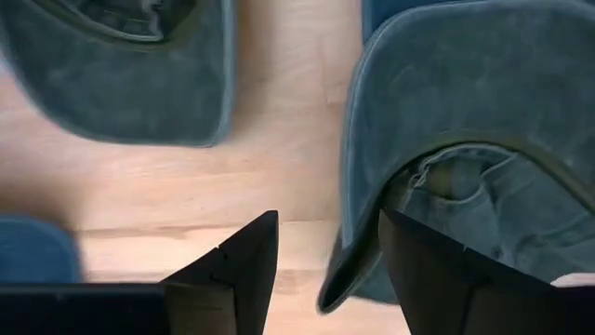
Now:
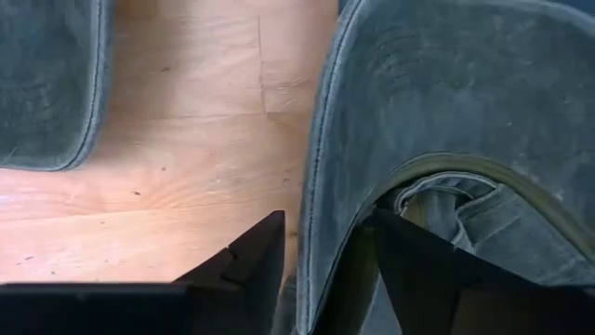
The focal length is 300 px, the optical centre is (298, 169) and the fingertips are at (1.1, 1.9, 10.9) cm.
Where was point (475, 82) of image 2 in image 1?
[490, 71]
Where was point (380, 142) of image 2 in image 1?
[402, 125]
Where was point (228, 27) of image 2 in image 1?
[299, 47]
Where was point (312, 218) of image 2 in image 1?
[347, 180]
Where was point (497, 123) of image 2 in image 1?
[512, 103]
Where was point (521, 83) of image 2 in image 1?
[534, 69]
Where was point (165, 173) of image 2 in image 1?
[263, 148]
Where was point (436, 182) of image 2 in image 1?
[458, 152]
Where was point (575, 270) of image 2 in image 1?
[581, 224]
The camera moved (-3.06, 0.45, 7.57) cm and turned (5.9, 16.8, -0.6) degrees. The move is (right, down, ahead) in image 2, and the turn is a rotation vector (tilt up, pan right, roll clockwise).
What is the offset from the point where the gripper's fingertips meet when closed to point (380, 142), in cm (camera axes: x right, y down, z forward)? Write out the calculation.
Match in image 1: (402, 125)
Lens distortion: small
Without the rotation = (402, 125) rotated by (-5.9, -16.8, 0.6) degrees = (310, 159)
Parallax in x = 310 - 380 = -70 px
Pixels from centre = 310 - 298 = 12 px
Depth = (focal length * move right - pixels from centre * move ahead) / parallax = (300 * (-3.06) - 12 * 7.57) / (-70) = (-918 - 90.84) / (-70) = -1008.84 / (-70) = 14.4 cm
Right of the camera = (x - centre x) * depth / focal length = (380 - 298) * 14.4 / 300 = 3.9 cm
Down from the camera = (y - centre y) * depth / focal length = (142 - 169) * 14.4 / 300 = -1.3 cm
From the fingertips = (right, down, depth) - fingertips = (3.9, -1.3, 14.4) - (1.1, 1.9, 10.9) = (2.8, -3.2, 3.5) cm
Between the fingers? no
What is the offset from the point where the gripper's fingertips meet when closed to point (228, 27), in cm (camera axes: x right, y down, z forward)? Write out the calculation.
Match in image 1: (299, 47)
Lens distortion: small
Without the rotation = (299, 47) rotated by (-5.9, -16.8, 0.6) degrees = (211, 77)
Parallax in y = 77 - 27 = 50 px
Pixels from centre = 77 - 169 = -92 px
Depth = (focal length * move down - pixels from centre * move ahead) / parallax = (300 * 0.45 - (-92) * 7.57) / 50 = (135 - (-696.44)) / 50 = 831.44 / 50 = 16.6 cm
Right of the camera = (x - centre x) * depth / focal length = (228 - 298) * 16.6 / 300 = -3.9 cm
Down from the camera = (y - centre y) * depth / focal length = (27 - 169) * 16.6 / 300 = -7.9 cm
From the fingertips = (right, down, depth) - fingertips = (-3.9, -7.9, 16.6) - (1.1, 1.9, 10.9) = (-5.0, -9.8, 5.7) cm
Between the fingers? no
